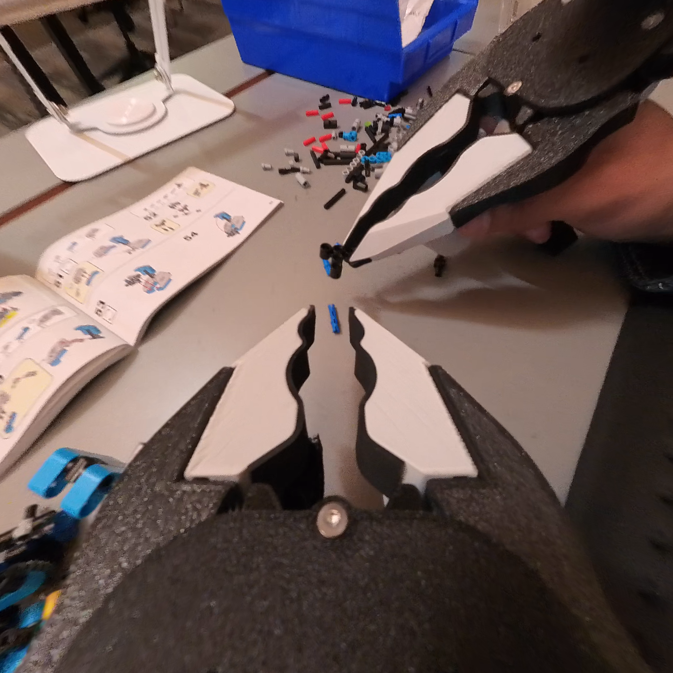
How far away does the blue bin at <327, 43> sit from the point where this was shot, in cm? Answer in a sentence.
Looking through the camera, the blue bin at <327, 43> is about 34.5 cm away.

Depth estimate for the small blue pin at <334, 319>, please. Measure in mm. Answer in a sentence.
From the viewpoint of this photo, the small blue pin at <334, 319> is 207 mm away.

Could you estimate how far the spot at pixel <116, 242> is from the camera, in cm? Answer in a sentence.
The distance between the lens and the spot at pixel <116, 242> is 24.4 cm.

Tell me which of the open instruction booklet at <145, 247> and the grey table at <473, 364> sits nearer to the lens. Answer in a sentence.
Of the open instruction booklet at <145, 247> and the grey table at <473, 364>, the one in front from the camera's view is the grey table.

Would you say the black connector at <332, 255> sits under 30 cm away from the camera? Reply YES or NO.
YES.

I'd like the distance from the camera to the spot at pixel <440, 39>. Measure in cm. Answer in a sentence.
Relative to the camera, the spot at pixel <440, 39> sits at a depth of 35.1 cm.

